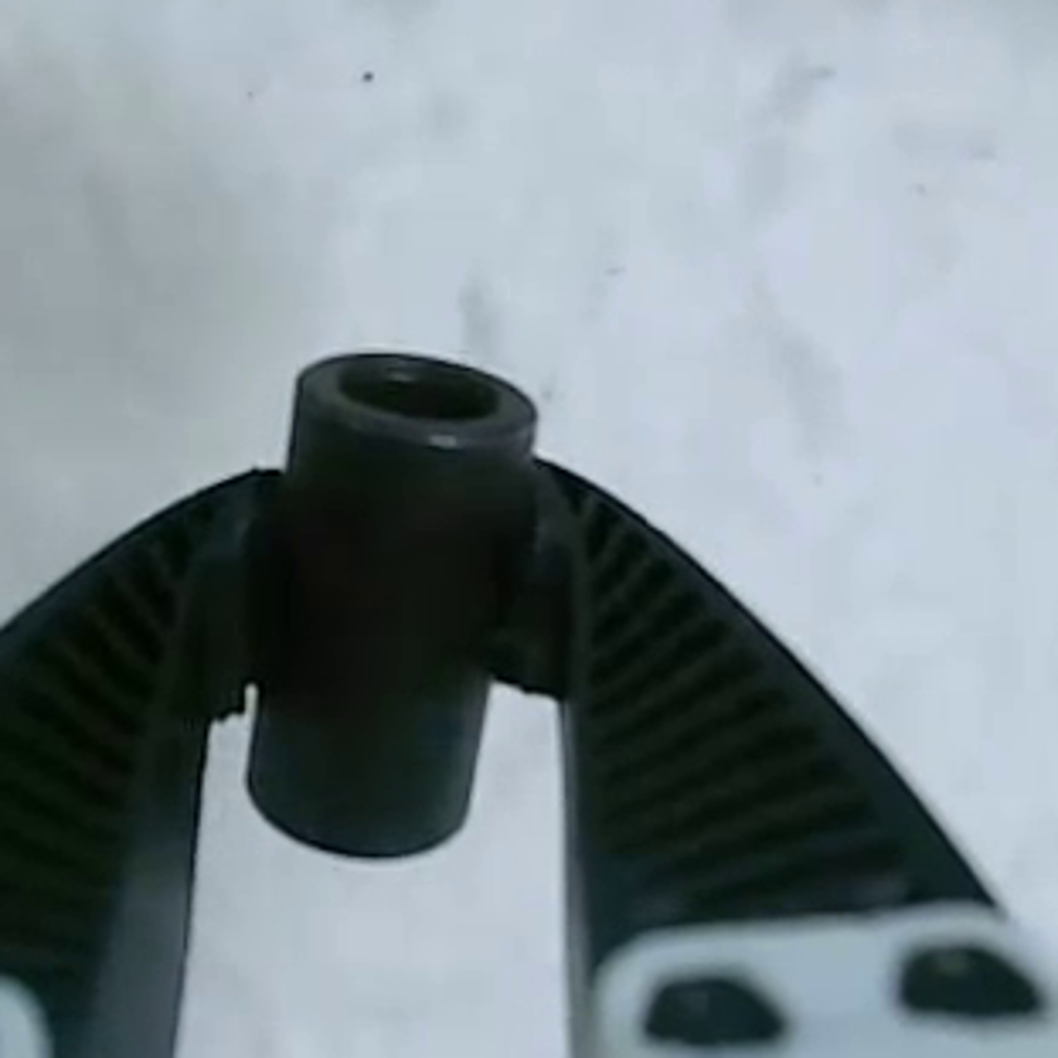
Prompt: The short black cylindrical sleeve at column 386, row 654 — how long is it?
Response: 1.6 inches

